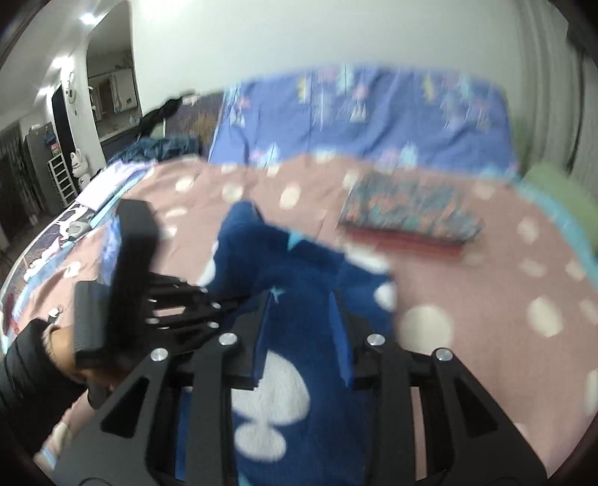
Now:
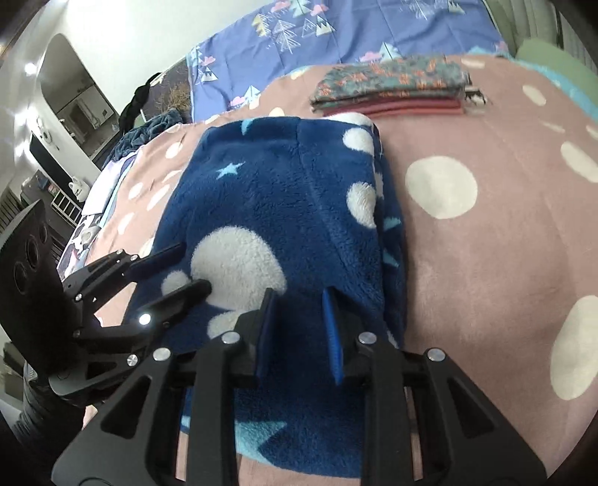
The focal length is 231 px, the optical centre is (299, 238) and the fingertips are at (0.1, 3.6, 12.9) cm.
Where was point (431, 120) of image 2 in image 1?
[433, 265]
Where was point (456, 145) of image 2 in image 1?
[448, 294]
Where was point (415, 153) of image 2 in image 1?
[414, 299]
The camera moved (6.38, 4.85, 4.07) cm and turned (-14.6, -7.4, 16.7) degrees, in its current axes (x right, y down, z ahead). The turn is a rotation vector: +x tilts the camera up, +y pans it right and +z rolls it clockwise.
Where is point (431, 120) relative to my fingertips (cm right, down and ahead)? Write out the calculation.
Same point in image 1: (433, 265)
Lens distortion: too large to triangulate
Depth by eye ≈ 21.9 cm
Right of the camera ≈ 16.0 cm
Down from the camera ≈ -14.2 cm
Offset = (right, down, depth) - fingertips = (16.0, -14.2, 21.9) - (0.1, 3.6, 12.9) = (15.9, -17.8, 9.0) cm
Would closing now pinch that exact spot? no
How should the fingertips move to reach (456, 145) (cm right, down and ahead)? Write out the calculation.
Same point in image 1: (448, 294)
Lens distortion: too large to triangulate
Depth by eye ≈ 17.9 cm
Right of the camera ≈ 15.9 cm
Down from the camera ≈ -9.4 cm
Offset = (right, down, depth) - fingertips = (15.9, -9.4, 17.9) - (0.1, 3.6, 12.9) = (15.8, -13.0, 5.0) cm
Would closing now pinch that exact spot? no
